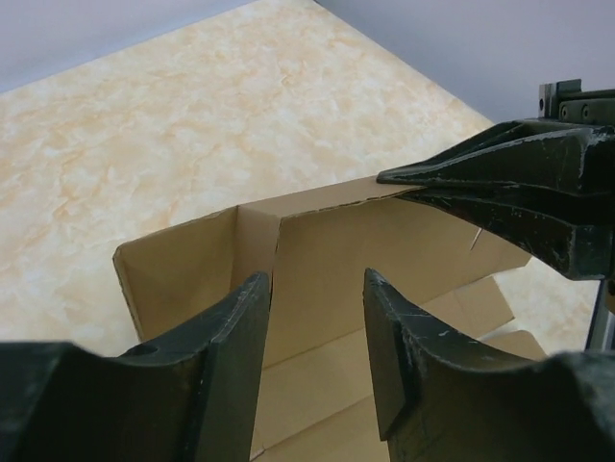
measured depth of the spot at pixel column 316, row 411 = 0.324m
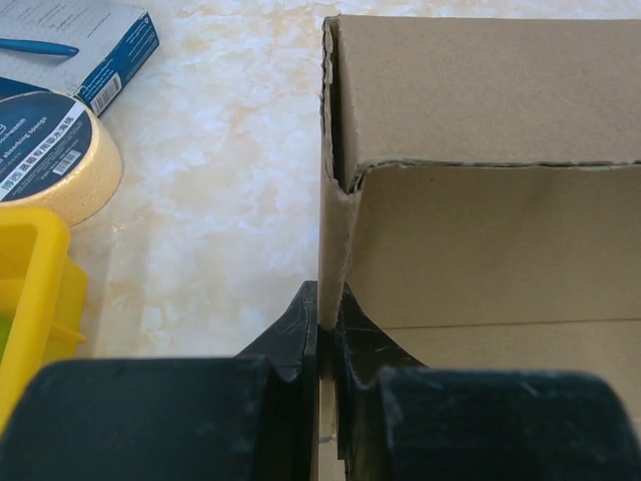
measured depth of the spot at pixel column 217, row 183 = 0.298m
